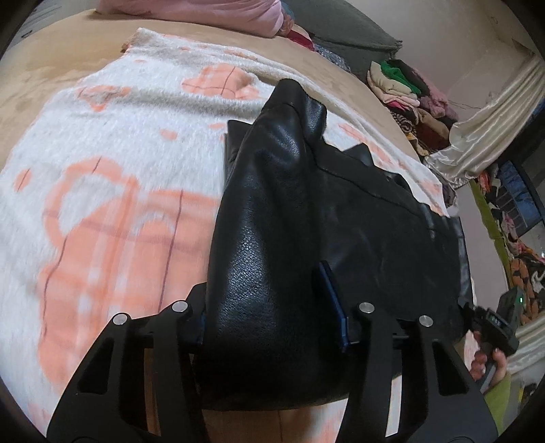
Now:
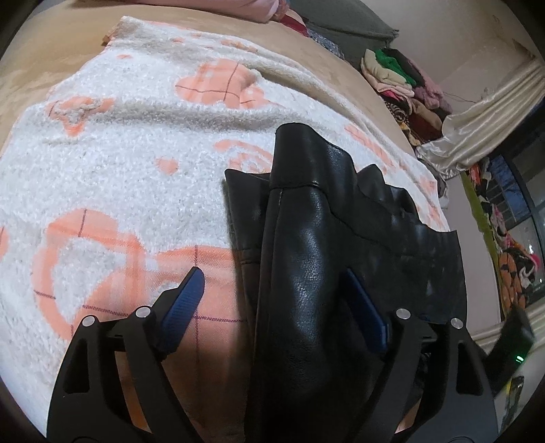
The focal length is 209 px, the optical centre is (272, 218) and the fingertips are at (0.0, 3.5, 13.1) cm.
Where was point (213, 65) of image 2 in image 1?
[214, 68]
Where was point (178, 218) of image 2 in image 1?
[172, 169]
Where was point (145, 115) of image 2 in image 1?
[155, 100]
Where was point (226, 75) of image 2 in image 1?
[224, 75]
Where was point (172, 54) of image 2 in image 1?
[180, 60]
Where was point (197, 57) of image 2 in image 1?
[201, 62]
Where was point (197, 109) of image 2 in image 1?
[196, 97]
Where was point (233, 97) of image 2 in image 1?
[229, 93]
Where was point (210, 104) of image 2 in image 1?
[209, 96]
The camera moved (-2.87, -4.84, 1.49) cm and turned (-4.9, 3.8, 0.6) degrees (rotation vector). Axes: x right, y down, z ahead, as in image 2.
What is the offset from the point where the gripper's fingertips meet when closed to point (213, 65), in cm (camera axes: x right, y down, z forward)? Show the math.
In image 1: (214, 68)
Lens distortion: too large to triangulate
Estimated depth ≈ 19.2 cm
Right of the camera ≈ -7.0 cm
Down from the camera ≈ -18.0 cm
Offset = (right, down, depth) − fingertips = (-7.0, -18.0, 19.2) − (0.0, 3.5, 13.1) = (-7.0, -21.5, 6.1) cm
Would closing now pinch that exact spot? no
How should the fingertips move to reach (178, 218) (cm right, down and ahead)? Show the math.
In image 1: (172, 169)
Lens distortion: too large to triangulate
Estimated depth ≈ 12.0 cm
Right of the camera ≈ -5.8 cm
Down from the camera ≈ 0.0 cm
Offset = (right, down, depth) − fingertips = (-5.8, 0.0, 12.0) − (0.0, 3.5, 13.1) = (-5.8, -3.5, -1.1) cm
Would closing now pinch that exact spot? no
